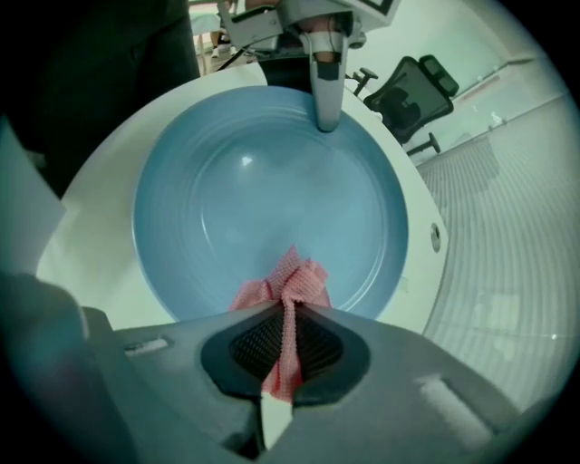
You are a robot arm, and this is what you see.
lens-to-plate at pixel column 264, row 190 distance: 127 mm
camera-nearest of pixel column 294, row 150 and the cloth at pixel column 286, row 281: the cloth at pixel column 286, row 281
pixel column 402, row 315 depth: 160 mm
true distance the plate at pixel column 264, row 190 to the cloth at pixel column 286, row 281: 85 mm
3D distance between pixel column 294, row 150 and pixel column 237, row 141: 60 mm
